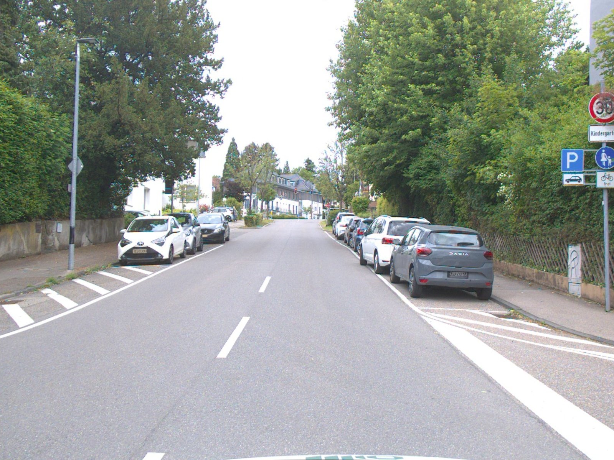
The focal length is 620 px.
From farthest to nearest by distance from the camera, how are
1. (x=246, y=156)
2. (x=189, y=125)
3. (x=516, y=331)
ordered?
(x=246, y=156) → (x=189, y=125) → (x=516, y=331)

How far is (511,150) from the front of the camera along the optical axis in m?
16.3

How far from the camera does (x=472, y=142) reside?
65.4ft

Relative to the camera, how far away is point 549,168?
47.5 feet

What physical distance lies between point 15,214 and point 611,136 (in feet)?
50.4

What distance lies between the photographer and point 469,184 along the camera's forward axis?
2139cm

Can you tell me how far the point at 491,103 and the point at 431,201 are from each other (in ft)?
25.1

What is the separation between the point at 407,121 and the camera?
27146 mm

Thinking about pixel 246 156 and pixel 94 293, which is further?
pixel 246 156

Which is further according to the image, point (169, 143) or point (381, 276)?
point (169, 143)

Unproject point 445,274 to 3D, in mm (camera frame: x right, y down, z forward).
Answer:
(2896, 888, 12864)

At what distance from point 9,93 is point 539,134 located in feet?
46.4

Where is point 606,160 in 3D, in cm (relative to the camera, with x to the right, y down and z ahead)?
(580, -129, 1185)

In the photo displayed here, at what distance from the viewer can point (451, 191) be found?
996 inches

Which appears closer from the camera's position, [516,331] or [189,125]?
[516,331]

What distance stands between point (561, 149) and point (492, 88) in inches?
327

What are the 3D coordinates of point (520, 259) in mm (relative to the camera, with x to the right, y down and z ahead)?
(6053, 797, 17467)

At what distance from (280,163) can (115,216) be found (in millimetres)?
42504

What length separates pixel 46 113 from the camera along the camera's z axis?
19.4m

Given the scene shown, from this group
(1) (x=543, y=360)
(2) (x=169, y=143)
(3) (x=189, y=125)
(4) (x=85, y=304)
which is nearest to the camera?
(1) (x=543, y=360)

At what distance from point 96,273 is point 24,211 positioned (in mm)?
3437

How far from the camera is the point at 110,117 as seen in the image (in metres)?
24.8

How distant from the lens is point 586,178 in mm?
11890
